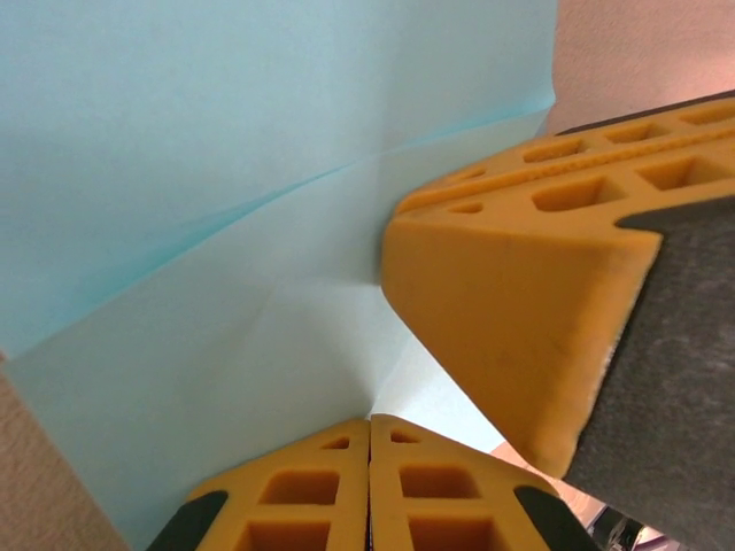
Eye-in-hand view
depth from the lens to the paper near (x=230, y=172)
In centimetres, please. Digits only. 5.6
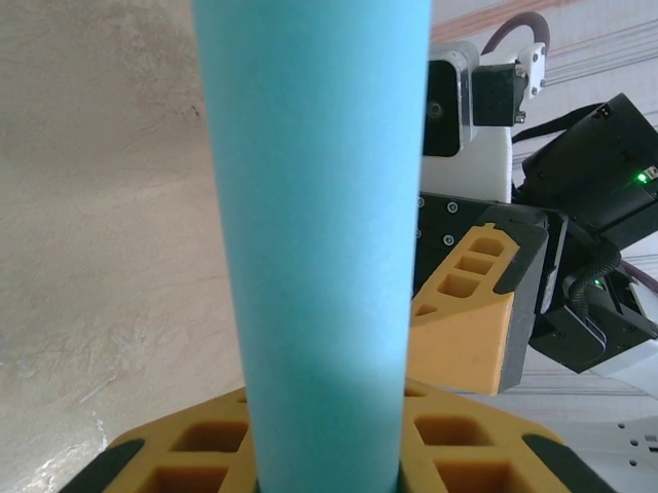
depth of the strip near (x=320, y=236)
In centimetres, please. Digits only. 4.1
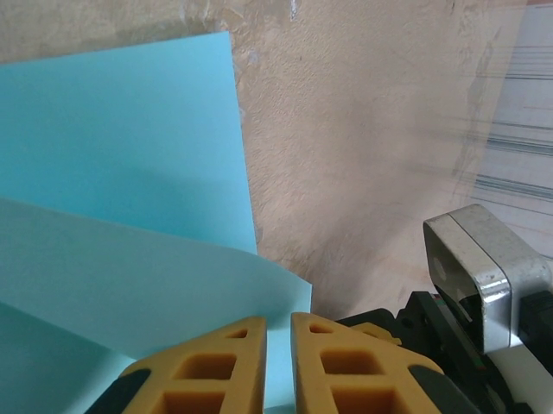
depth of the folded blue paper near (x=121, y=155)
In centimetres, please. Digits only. 7.3
